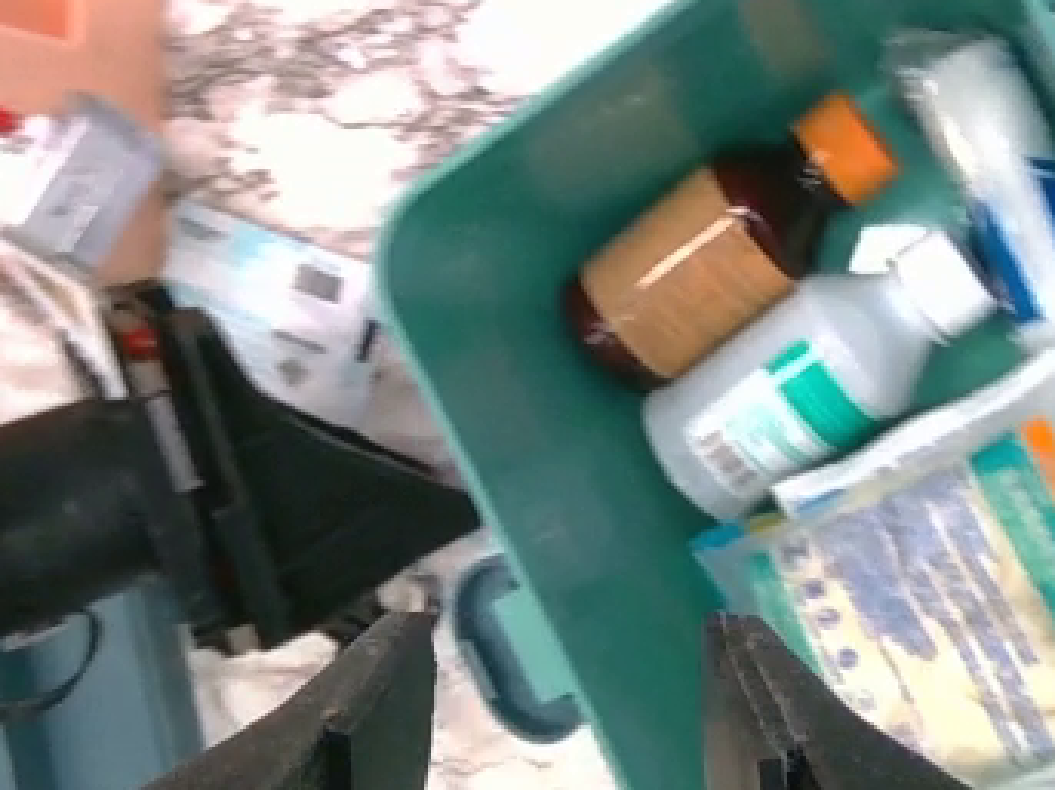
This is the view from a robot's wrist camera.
Question: In the image, which direction should the printed packet at (1031,585) be nudged to increase its distance from the white bottle at (816,382), left or right?
Answer: right

Question: In Hebrew reading order, which of the printed packet at (1031,585) or the brown bottle at (693,268) would be read last?
Answer: the brown bottle

